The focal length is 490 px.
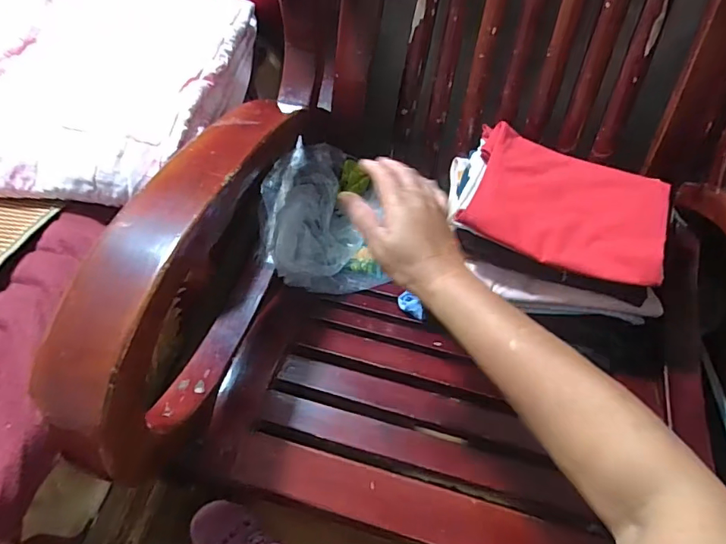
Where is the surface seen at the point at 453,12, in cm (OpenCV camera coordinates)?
(12.2, -35.0, 66.0)

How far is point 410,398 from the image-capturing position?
0.582 meters

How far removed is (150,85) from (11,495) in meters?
0.445

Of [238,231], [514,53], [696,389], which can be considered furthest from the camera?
[238,231]

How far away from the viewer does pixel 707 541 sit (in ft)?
0.836

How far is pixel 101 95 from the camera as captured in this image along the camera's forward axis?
1.890 ft

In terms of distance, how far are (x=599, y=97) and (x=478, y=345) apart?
1.525ft

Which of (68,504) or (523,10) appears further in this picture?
(523,10)

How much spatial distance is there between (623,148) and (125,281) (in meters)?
0.651

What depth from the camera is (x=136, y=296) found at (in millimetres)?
386

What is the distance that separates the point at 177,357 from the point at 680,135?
0.740 meters

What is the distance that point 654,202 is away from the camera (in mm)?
604

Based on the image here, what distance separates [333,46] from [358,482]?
0.576 meters

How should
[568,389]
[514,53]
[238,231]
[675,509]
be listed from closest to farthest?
[675,509]
[568,389]
[514,53]
[238,231]

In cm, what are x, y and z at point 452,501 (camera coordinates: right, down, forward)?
(9.4, 24.1, 51.3)

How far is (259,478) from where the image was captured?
53.2 centimetres

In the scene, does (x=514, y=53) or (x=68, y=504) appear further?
(x=514, y=53)

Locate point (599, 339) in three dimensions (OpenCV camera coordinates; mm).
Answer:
(311, 88, 644)

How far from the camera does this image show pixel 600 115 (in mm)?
672

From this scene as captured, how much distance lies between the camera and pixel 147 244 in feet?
1.346

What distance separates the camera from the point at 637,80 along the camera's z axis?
2.112ft

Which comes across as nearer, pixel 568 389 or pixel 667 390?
pixel 568 389

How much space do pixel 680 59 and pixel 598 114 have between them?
0.110 m
